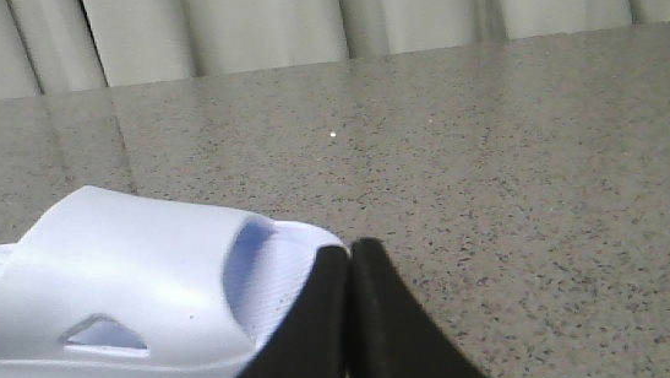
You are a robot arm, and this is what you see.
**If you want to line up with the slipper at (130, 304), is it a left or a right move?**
With respect to the fingers, the slipper at (130, 304) is located on the left.

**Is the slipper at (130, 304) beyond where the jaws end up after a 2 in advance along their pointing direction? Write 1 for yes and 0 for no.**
1

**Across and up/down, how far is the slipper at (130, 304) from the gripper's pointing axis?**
Aligning the claw with the slipper at (130, 304) in the end effector's frame takes 3.1 in left and 2.6 in down.

